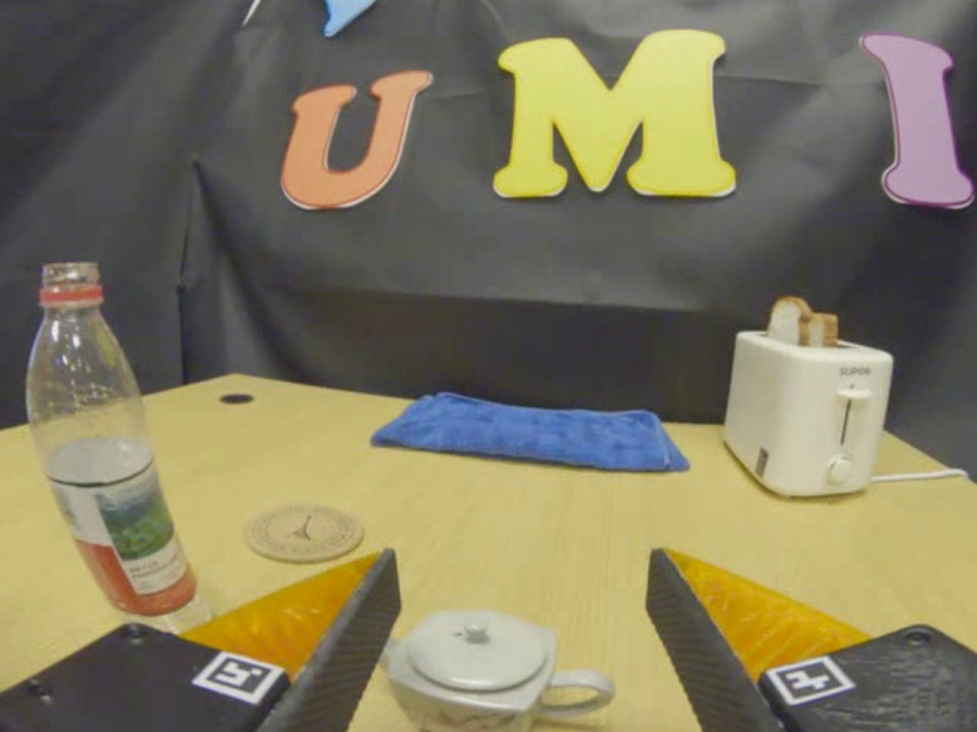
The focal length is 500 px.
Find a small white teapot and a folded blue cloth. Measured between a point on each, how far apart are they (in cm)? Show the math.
Small white teapot: pixel (483, 685), depth ≈ 13.2 cm
Folded blue cloth: pixel (533, 431), depth ≈ 58.7 cm
Gap across the image ≈ 2.1 cm
Depth gap = 58.7 − 13.2 = 45.5 cm
Total distance = √(gap across the image² + depth gap²) = √(2.1² + 45.5²) = 45.5 cm
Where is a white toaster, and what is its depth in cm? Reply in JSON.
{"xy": [806, 411], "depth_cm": 41.4}
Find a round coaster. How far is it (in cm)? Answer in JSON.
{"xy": [305, 532], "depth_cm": 32.9}
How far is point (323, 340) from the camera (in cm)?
83.0
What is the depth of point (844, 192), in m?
0.544
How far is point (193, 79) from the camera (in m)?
0.811
